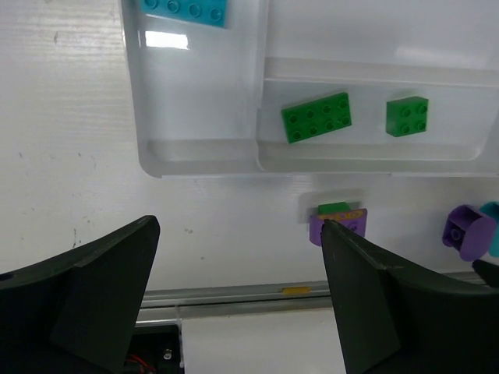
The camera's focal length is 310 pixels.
Prompt: How far is the purple lego at (470, 229) from the small green brick at (309, 120)? Use a full sentence.
Response: The distance of the purple lego at (470, 229) from the small green brick at (309, 120) is about 23.7 cm.

Prompt: What width must the gripper clear to close on the small green brick at (309, 120)? Use a full sentence.
Response: From the image, the width of the small green brick at (309, 120) is estimated at 3.3 cm.

Prompt: Please tell me how long the small green brick at (309, 120) is. Use a full sentence.
Response: The estimated length of the small green brick at (309, 120) is 6.4 cm.

Prompt: I'm trying to figure out if the small green brick at (309, 120) or the purple lego at (470, 229) is closer to the camera. Which? Use a full sentence.
Response: Of the purple lego at (470, 229) and the small green brick at (309, 120), the one nearer the lens is the small green brick.

